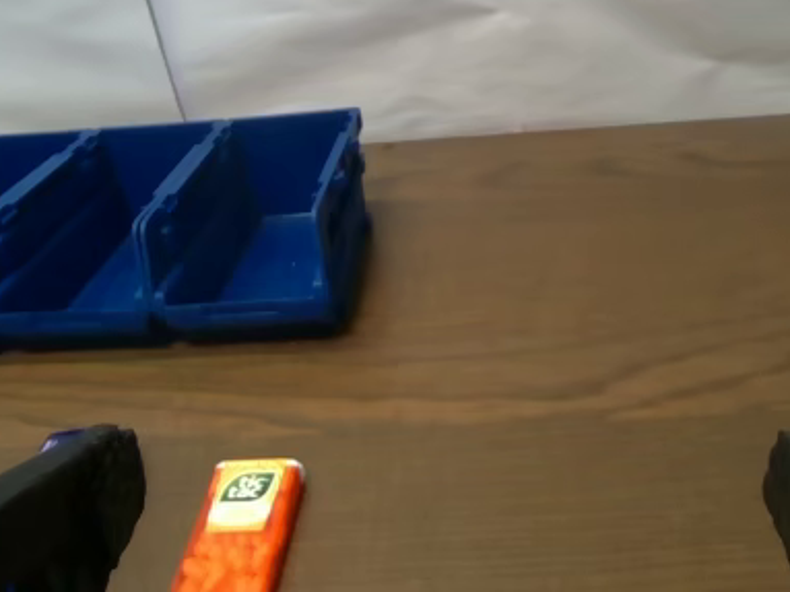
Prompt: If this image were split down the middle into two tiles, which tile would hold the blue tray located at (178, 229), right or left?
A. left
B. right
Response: A. left

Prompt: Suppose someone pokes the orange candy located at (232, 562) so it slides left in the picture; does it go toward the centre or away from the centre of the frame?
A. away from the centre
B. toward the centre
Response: A. away from the centre

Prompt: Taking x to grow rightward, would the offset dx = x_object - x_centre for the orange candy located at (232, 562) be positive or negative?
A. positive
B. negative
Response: B. negative

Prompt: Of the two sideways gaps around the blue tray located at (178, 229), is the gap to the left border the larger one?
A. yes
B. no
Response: B. no

